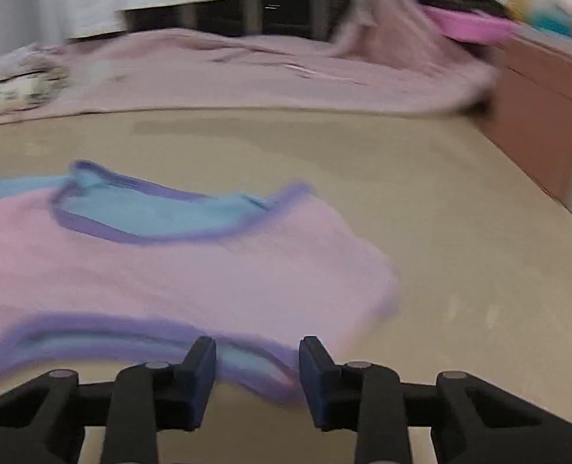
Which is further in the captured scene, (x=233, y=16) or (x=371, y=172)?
(x=233, y=16)

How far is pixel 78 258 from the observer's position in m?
0.260

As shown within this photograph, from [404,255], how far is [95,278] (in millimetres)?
199

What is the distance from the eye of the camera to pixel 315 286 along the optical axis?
0.256 m

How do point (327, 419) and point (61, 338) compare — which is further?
point (61, 338)

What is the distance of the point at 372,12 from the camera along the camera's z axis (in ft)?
2.266

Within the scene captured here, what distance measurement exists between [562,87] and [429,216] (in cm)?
18.7

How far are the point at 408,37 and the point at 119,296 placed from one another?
61.9cm

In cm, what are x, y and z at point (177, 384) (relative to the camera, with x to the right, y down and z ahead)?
(-2.5, 3.6, 9.6)

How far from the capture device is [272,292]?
25.0 cm

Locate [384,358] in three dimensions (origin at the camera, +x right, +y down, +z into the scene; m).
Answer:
(0.050, 0.063, 0.211)

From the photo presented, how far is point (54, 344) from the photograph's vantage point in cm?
20.1

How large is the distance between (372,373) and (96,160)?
1.307 ft

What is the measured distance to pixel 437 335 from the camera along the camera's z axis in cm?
22.4

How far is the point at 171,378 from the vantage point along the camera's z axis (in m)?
0.097

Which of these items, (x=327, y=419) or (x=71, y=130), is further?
(x=71, y=130)

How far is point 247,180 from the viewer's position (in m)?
0.376

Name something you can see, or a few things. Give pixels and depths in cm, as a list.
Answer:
- brown cardboard box (547, 119): 36.0 cm
